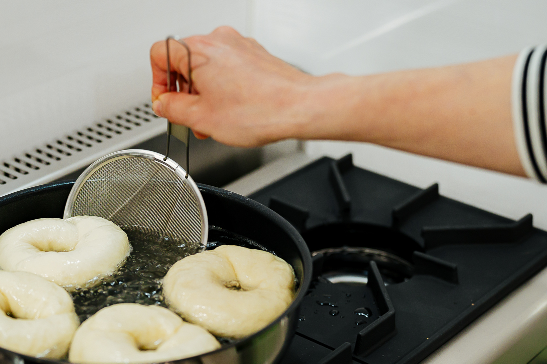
> how far away is the raw doughnut ring located at column 137, row 336 from the wire mesh strainer located at column 144, row 189
7 inches.
> dist the surface at column 243, row 216 to the surface at column 86, row 184?
5 inches.
> Tell me the distance between the surface at column 84, row 263 and the surface at column 474, row 327.
13 inches.
> Please report how much more distance separates the camera from the wire mesh strainer located at column 144, row 189 than from the raw doughnut ring located at column 137, row 336.
5 inches.
> Estimate depth: the surface at column 86, row 184.
33 inches.
> Report the depth value at the surface at column 474, row 327.
34 inches.
